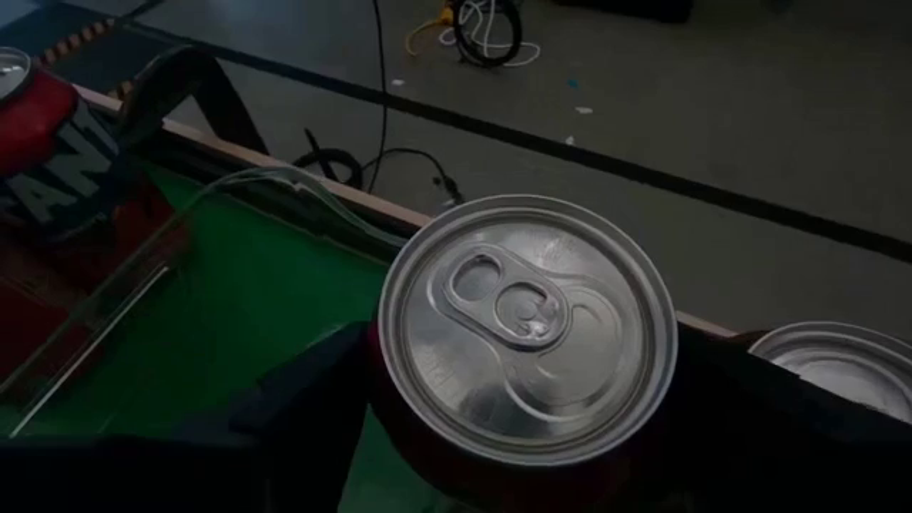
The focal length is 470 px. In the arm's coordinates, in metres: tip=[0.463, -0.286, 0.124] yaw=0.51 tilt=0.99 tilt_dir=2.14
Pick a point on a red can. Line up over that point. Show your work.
Red can: pixel (83, 205)
Spot straight below the gripper: (503, 337)
Gap right in the picture ≈ -0.194 m
Gap up in the picture ≈ 0.097 m
Picture right, in the arm's axes = (cos(yaw), sin(yaw)) = (cos(0.51), sin(0.51)) = (0.873, 0.488)
Picture up, in the arm's axes = (-sin(yaw), cos(yaw)) = (-0.488, 0.873)
Move = gap right × picture right + gap up × picture up = -0.194 × (0.873, 0.488) + 0.097 × (-0.488, 0.873) = (-0.217, -0.010) m
New position = tip + move = (0.463, -0.286) + (-0.217, -0.010) = (0.246, -0.296) m
Distance to move = √((-0.217)² + (-0.010)²) = 0.217 m
Lined up before the move (within 0.02 m)? 0.217 ≥ 0.02, so no
